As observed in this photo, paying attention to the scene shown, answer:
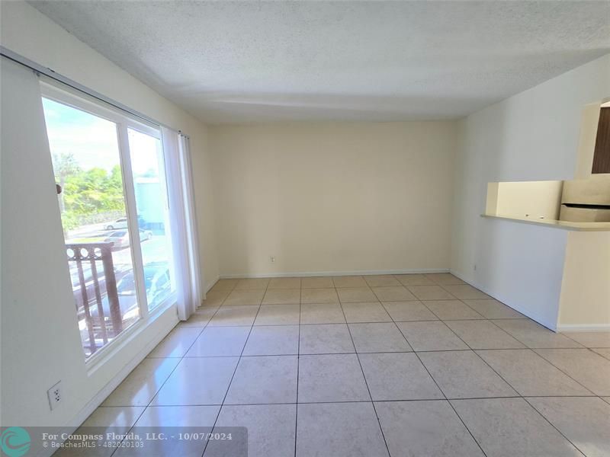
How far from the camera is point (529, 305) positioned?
107 inches

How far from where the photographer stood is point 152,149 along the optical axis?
266cm

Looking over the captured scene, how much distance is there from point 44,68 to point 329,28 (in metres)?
1.63

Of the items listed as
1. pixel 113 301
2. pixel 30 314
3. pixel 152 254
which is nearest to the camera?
pixel 30 314

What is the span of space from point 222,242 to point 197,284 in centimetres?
112

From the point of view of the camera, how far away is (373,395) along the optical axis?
5.71 feet

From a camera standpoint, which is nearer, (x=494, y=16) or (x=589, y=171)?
(x=494, y=16)

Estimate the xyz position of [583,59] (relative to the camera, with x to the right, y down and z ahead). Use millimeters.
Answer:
(2274, -1385, 2002)

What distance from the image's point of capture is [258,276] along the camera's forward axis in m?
4.25

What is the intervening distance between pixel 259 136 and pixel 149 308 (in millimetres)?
2803

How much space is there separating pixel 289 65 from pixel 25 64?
156cm

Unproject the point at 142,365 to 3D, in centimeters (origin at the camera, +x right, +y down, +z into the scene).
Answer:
(-141, 119, 213)

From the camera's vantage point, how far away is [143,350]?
7.26ft

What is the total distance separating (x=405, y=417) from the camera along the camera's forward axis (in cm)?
157

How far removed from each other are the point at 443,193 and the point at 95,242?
450 cm

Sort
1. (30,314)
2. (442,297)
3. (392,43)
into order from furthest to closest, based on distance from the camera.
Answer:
(442,297) > (392,43) > (30,314)

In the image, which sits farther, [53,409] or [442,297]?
[442,297]

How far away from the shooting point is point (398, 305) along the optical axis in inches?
122

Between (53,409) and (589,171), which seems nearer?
(53,409)

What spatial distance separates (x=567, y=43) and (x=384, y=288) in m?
3.01

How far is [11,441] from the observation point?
1192 millimetres

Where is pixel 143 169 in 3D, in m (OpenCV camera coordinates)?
(-1.64, -0.60, 2.50)

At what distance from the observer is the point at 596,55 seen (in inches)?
77.4
